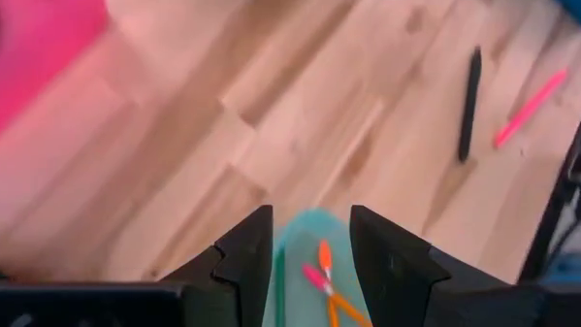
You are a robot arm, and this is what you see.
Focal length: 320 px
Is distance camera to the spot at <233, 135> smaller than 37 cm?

yes

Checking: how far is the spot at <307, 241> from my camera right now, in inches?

roughly 11.2 in

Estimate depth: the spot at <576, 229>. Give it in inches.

roughly 14.2 in

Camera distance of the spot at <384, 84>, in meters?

roughly 0.335 m

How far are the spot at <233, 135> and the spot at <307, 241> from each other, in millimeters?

roughly 117 mm

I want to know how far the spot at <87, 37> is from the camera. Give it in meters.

roughly 0.266 m

